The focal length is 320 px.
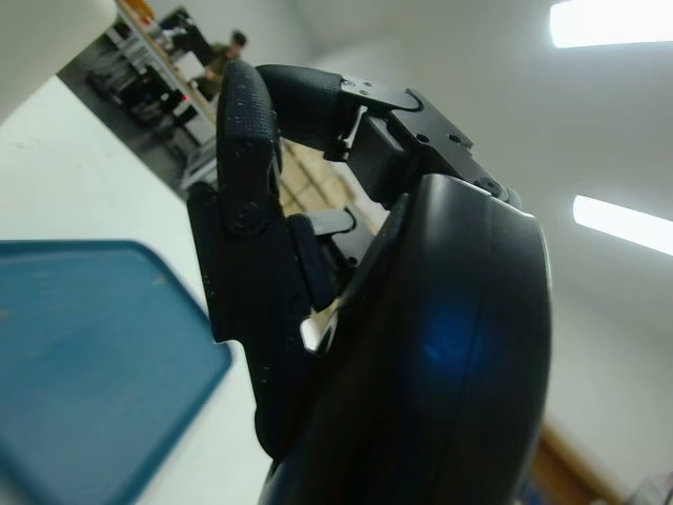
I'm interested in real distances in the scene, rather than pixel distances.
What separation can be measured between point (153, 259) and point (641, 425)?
3355 mm

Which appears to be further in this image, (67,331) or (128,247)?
(128,247)

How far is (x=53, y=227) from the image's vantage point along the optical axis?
0.257 meters

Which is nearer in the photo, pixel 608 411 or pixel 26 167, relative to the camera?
pixel 26 167

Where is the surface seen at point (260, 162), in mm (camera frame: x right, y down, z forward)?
(-17, -21, 78)

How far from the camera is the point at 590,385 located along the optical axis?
2.422 m

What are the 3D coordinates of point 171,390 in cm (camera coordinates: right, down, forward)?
(-12.6, 11.5, 25.5)

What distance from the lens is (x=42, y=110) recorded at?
1.151ft

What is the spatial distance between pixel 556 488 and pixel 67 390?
2925 mm

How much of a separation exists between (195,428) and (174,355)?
0.067 meters

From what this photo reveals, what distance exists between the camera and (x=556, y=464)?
216.3 cm

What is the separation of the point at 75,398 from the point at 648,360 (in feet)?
11.414

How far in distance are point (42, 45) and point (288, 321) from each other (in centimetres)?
15.9

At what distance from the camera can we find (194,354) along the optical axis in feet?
1.019

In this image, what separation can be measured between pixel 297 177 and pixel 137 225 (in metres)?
2.635

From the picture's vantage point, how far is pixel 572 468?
214.3 cm

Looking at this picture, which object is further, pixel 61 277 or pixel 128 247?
pixel 128 247

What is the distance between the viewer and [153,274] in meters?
0.337

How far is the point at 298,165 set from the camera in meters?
2.918

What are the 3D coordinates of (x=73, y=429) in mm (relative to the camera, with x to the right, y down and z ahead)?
(-138, 98, 169)

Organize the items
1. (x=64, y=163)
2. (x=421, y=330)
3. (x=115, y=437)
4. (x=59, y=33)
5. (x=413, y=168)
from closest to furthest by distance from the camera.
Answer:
(x=421, y=330) → (x=413, y=168) → (x=59, y=33) → (x=115, y=437) → (x=64, y=163)

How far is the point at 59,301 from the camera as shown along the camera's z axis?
215 mm

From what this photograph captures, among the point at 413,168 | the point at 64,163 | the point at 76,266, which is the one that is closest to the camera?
the point at 413,168
